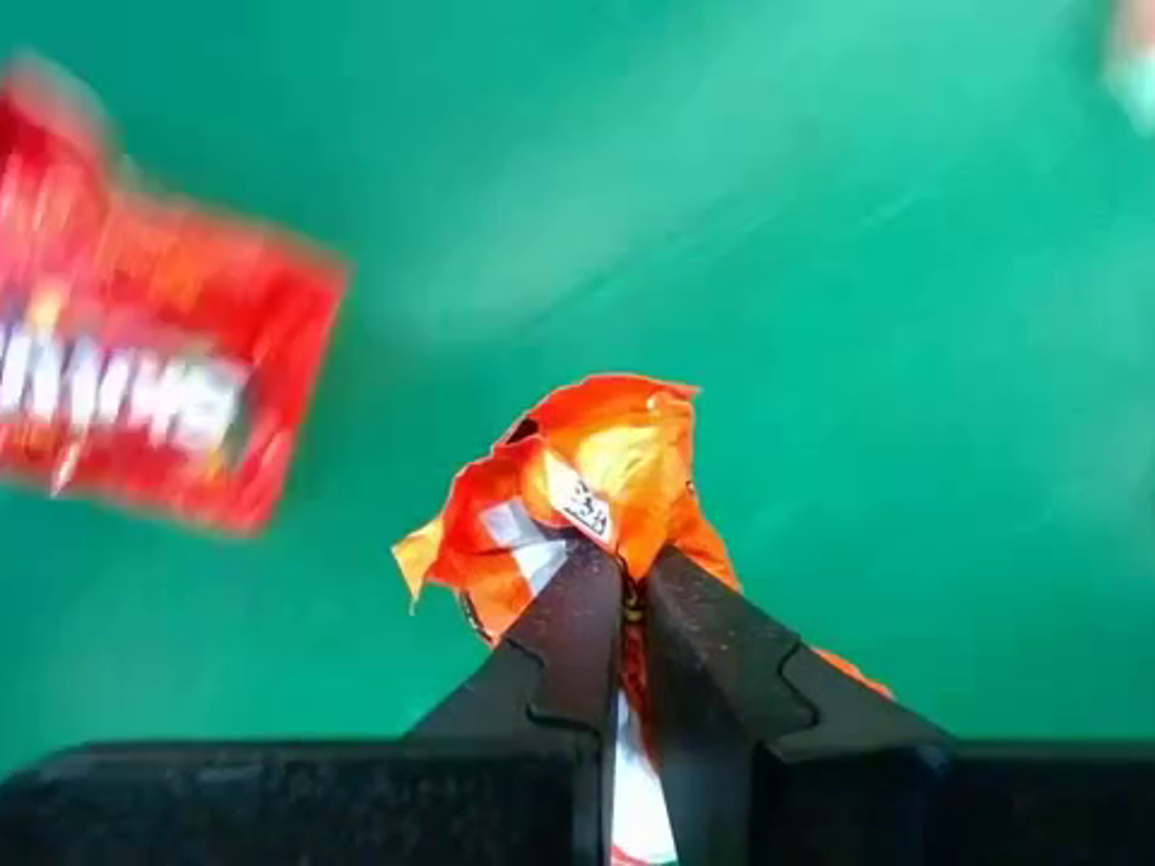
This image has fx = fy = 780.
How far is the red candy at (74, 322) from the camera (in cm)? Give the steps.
Actual size ≈ 6.4 cm
Edges: (28, 485), (119, 168)
Size in the image = √((119 - 28)² + (485 - 168)²) = 330 px
Depth = focal length · actual size / size in the image = 780 · 6.4 / 330 = 15.1 cm
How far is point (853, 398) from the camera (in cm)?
22.1
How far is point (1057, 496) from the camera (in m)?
0.256
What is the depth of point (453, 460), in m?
0.184
